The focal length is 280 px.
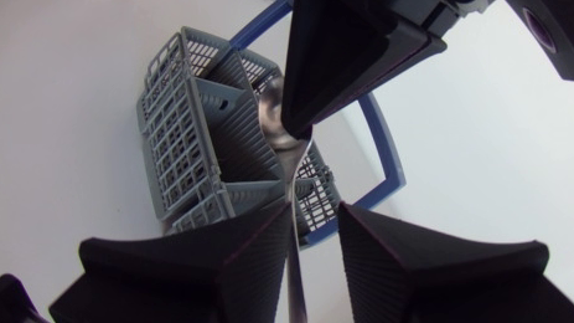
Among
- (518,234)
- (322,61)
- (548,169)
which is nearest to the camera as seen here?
(322,61)

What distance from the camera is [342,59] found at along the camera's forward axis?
0.094m

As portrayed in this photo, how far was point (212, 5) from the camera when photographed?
1.830 feet

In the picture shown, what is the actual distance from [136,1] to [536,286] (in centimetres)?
53.7

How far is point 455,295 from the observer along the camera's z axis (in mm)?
37

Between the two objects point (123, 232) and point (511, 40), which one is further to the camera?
point (511, 40)

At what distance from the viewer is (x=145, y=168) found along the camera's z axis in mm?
276

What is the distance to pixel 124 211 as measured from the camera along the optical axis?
235 mm

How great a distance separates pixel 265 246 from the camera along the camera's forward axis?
0.249 feet

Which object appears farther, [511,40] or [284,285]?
[511,40]

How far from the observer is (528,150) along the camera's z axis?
20.22 inches

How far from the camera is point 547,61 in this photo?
456mm

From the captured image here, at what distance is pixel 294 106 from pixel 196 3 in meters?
0.538

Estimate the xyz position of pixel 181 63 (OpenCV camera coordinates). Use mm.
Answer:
(-99, -87, 236)

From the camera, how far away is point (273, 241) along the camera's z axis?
3.33 inches

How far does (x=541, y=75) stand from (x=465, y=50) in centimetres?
22.8

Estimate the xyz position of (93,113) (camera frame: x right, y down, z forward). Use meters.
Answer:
(-0.211, -0.045, 0.250)

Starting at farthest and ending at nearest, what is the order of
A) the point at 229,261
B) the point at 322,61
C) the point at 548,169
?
the point at 548,169
the point at 322,61
the point at 229,261

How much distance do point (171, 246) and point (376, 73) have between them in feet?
0.269

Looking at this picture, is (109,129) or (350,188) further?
(350,188)

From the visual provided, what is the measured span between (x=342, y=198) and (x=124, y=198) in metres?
0.415

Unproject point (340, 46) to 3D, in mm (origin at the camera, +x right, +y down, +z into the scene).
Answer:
(19, -41, 93)

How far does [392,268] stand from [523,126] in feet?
2.438
